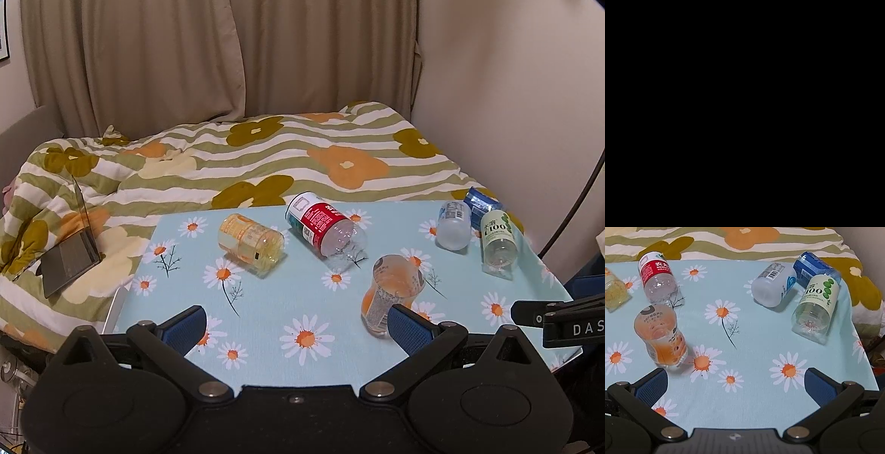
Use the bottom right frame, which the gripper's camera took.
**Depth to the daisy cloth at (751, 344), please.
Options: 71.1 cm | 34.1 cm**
34.1 cm

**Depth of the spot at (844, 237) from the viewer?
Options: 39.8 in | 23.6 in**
39.8 in

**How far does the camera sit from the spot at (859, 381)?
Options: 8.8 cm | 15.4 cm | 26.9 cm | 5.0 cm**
26.9 cm

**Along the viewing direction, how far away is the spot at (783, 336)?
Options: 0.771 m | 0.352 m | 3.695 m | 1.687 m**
0.352 m

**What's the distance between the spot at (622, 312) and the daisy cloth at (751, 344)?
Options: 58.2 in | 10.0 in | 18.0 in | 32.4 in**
10.0 in

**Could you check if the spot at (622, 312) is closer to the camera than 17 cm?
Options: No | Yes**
No

